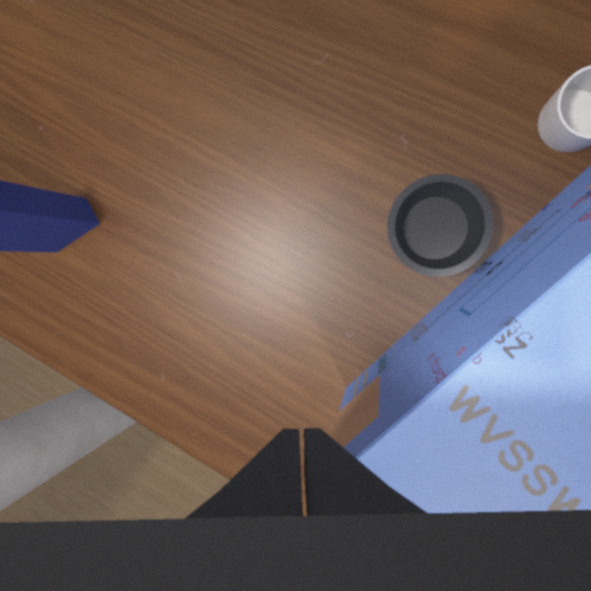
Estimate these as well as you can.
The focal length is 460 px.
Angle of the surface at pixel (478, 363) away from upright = 89°
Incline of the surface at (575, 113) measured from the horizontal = 0°
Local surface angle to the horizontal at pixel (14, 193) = 90°
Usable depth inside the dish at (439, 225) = 1.7 centimetres
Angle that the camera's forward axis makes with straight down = 12°
